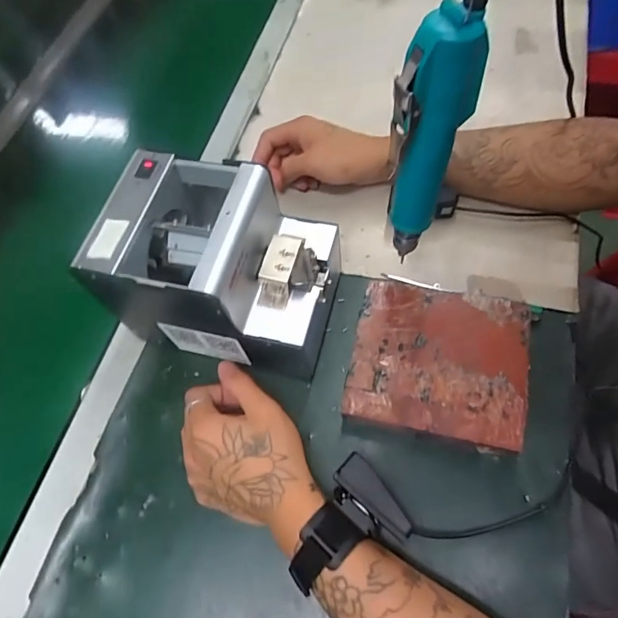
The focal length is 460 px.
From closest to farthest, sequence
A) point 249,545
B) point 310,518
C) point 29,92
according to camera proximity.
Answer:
point 310,518 < point 249,545 < point 29,92

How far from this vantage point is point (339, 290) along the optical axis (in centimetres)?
47.2

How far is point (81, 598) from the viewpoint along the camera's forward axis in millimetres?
369

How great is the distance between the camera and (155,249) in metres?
0.396

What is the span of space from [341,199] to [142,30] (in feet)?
3.341

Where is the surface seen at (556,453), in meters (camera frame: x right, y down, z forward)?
(0.204, 0.119, 0.380)

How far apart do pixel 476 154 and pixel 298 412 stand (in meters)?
0.307

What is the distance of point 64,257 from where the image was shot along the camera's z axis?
41.72 inches

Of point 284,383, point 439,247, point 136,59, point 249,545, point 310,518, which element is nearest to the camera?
point 310,518

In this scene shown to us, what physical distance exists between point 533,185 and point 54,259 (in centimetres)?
98.8

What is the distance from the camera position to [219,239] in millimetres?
340

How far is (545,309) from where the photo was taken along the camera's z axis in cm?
43.6

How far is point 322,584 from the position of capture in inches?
12.38

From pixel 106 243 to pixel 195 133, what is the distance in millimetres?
1545

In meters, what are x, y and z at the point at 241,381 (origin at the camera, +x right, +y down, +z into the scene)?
(-0.057, 0.061, 0.389)

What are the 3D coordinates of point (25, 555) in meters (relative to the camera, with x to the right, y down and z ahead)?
(-0.235, 0.204, 0.383)

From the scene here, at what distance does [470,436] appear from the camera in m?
0.359

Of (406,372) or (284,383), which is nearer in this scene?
(406,372)

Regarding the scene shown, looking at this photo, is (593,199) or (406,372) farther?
(593,199)

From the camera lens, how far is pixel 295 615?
0.350 meters

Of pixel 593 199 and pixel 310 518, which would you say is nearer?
pixel 310 518

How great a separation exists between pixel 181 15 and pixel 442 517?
1426mm

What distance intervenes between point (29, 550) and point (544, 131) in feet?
1.950
